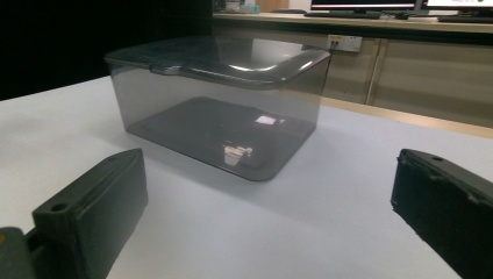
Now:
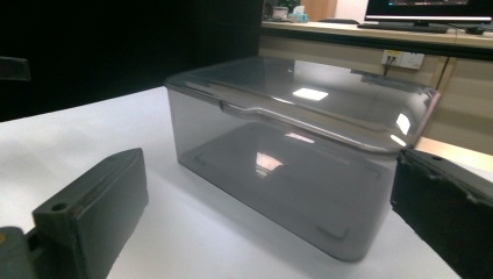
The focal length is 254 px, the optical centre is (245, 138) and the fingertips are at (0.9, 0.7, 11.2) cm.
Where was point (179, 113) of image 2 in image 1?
[120, 83]
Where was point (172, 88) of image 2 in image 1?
[110, 61]
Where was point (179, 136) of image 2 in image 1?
[123, 106]
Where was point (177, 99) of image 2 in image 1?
[116, 71]
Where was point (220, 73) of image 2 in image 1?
[154, 47]
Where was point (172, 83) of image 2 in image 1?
[110, 56]
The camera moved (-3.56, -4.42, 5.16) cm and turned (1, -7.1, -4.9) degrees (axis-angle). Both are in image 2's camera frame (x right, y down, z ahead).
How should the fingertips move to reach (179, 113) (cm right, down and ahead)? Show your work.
Same point in image 1: (120, 83)
Lens distortion: small
Without the rotation = (120, 83) rotated by (-1, 7.1, 4.9) degrees = (162, 82)
Shift in y = 82 - 113 = -31 px
Pixels from centre = 82 - 138 = -56 px
Depth = (focal length * move down - pixels from centre * move ahead) / shift = (254 * (-4.42) - (-56) * 5.16) / (-31) = (-1122.68 - (-288.96)) / (-31) = -833.72 / (-31) = 26.9 cm
Right of the camera = (x - centre x) * depth / focal length = (179 - 245) * 26.9 / 254 = -7.0 cm
Down from the camera = (y - centre y) * depth / focal length = (113 - 138) * 26.9 / 254 = -2.6 cm
Offset = (right, down, depth) - fingertips = (-7.0, -2.6, 26.9) - (0.9, 0.7, 11.2) = (-7.9, -3.3, 15.7) cm
Between the fingers? no
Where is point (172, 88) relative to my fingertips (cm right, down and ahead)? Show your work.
Same point in image 1: (110, 61)
Lens distortion: small
Without the rotation = (110, 61) rotated by (-1, 7.1, 4.9) degrees = (155, 60)
Shift in y = 60 - 88 = -28 px
Pixels from centre = 60 - 138 = -78 px
Depth = (focal length * move down - pixels from centre * move ahead) / shift = (254 * (-4.42) - (-78) * 5.16) / (-28) = (-1122.68 - (-402.48)) / (-28) = -720.2 / (-28) = 25.7 cm
Right of the camera = (x - centre x) * depth / focal length = (172 - 245) * 25.7 / 254 = -7.4 cm
Down from the camera = (y - centre y) * depth / focal length = (88 - 138) * 25.7 / 254 = -5.1 cm
Offset = (right, down, depth) - fingertips = (-7.4, -5.1, 25.7) - (0.9, 0.7, 11.2) = (-8.3, -5.8, 14.5) cm
Between the fingers? no
